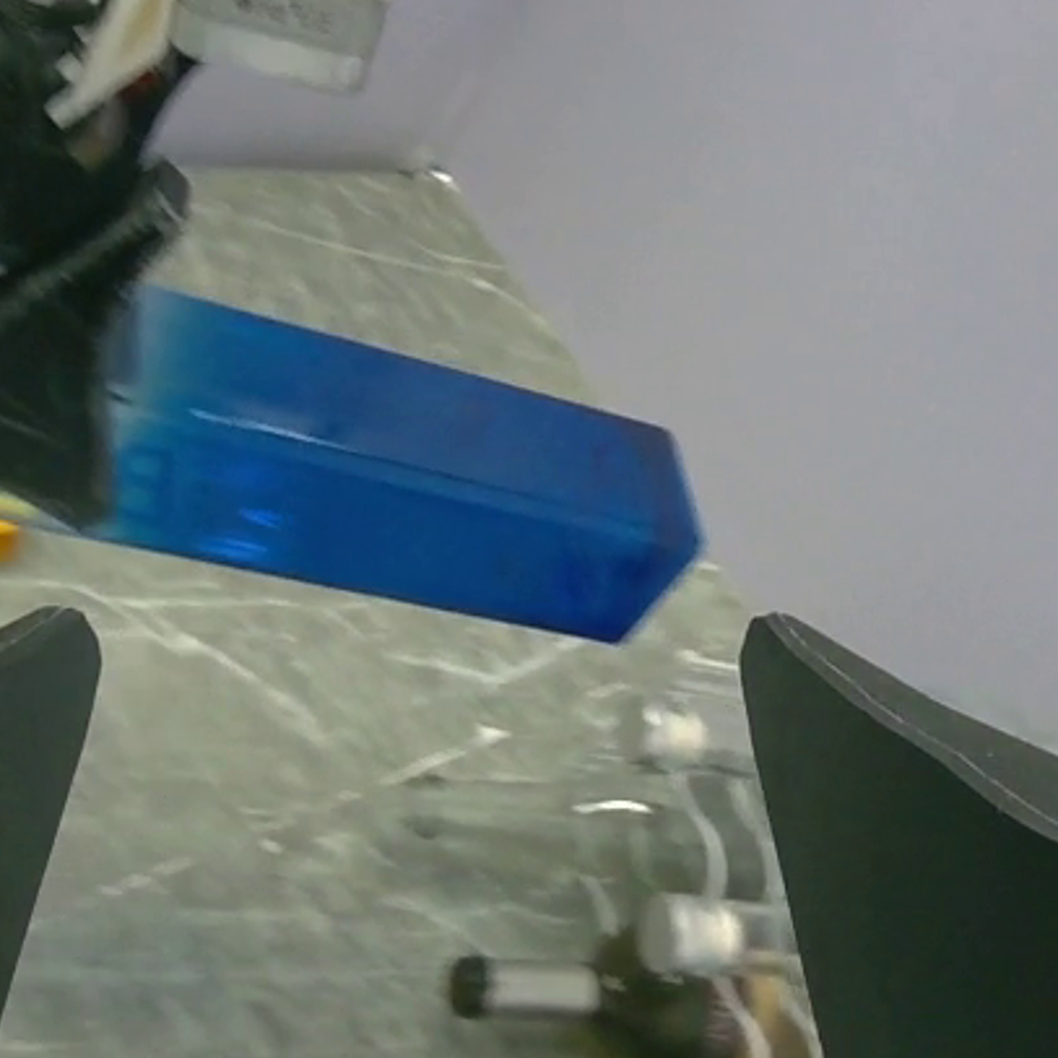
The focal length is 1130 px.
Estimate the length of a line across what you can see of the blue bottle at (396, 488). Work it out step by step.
Actual size ≈ 7.5 cm
Opposite edges: (375, 594), (423, 362)
Size in pixels = √((423 − 375)² + (594 − 362)²) = 237 px
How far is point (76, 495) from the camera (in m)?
0.31
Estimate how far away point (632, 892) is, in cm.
63.5
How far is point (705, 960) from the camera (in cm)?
47.5
